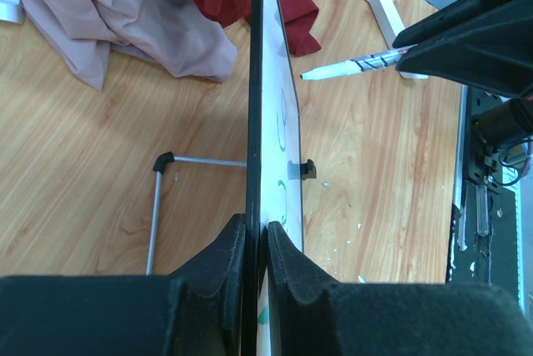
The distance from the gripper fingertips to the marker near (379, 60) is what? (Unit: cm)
About 13.2 cm.
